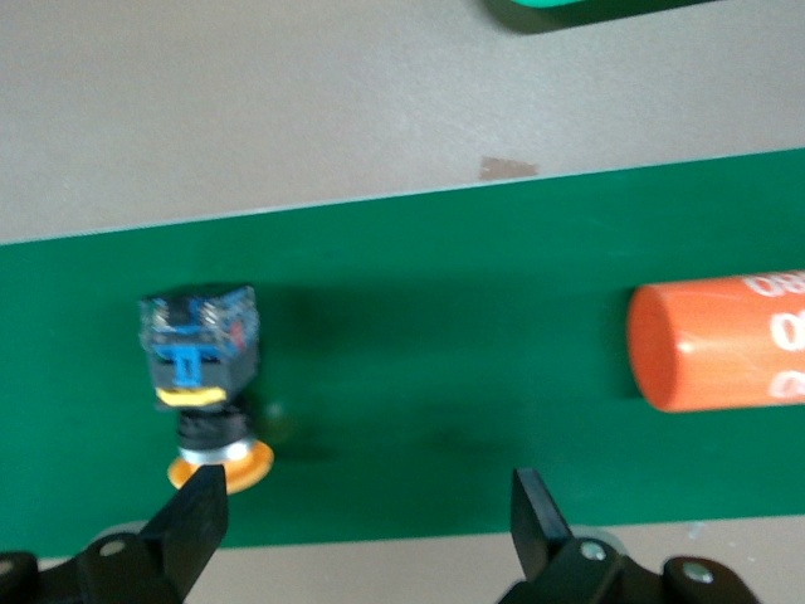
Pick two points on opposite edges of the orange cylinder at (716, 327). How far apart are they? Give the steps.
True size ≈ 4.6 cm
Opposite edges: (713, 278), (723, 408)
Size in pixels = √((723 − 713)² + (408 − 278)²) = 130 px
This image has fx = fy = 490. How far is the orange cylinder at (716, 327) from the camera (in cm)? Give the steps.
Depth = focal length × true size ÷ size in pixels = 490 × 4.6 ÷ 130 = 17.3 cm
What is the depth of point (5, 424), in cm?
21.7
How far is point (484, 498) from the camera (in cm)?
20.8
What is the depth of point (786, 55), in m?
0.231
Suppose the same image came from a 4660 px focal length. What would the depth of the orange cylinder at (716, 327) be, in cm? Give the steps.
Depth = focal length × true size ÷ size in pixels = 4660 × 4.6 ÷ 130 = 164.9 cm
